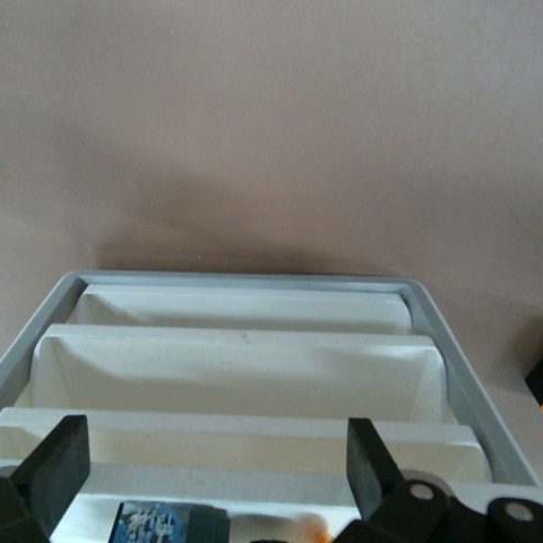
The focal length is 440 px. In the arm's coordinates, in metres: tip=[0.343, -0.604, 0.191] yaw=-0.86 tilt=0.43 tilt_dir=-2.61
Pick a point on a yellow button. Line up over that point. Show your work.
Yellow button: at (304, 527)
Going straight down, the gripper lands at: (251, 229)
Offset right in the image ≈ 0.034 m
Offset up in the image ≈ -0.037 m
Image right, in the arm's axes = (cos(yaw), sin(yaw)) = (cos(-0.86), sin(-0.86)) = (0.652, -0.758)
Image up, in the arm's axes = (-sin(yaw), cos(yaw)) = (0.758, 0.652)
Move = offset right × image right + offset up × image up = 0.034 × (0.652, -0.758) + (-0.037) × (0.758, 0.652) = (-0.006, -0.050) m
Goal = tip + move = (0.343, -0.604) + (-0.006, -0.050) = (0.337, -0.654) m
Distance to move = √((-0.006)² + (-0.050)²) = 0.050 m
Lined up before moving (within 0.02 m)? 0.050 ≥ 0.02, so no
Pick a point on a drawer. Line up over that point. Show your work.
Drawer: at (220, 484)
Going straight down, the gripper lands at: (251, 229)
Offset right in the image ≈ 0.000 m
Offset up in the image ≈ -0.023 m
Image right, in the arm's axes = (cos(yaw), sin(yaw)) = (cos(-0.86), sin(-0.86)) = (0.652, -0.758)
Image up, in the arm's axes = (-sin(yaw), cos(yaw)) = (0.758, 0.652)
Move = offset right × image right + offset up × image up = 0.000 × (0.652, -0.758) + (-0.023) × (0.758, 0.652) = (-0.017, -0.015) m
Goal = tip + move = (0.343, -0.604) + (-0.017, -0.015) = (0.326, -0.619) m
Distance to move = √((-0.017)² + (-0.015)²) = 0.023 m
Lined up before moving (within 0.02 m)? 0.023 ≥ 0.02, so no
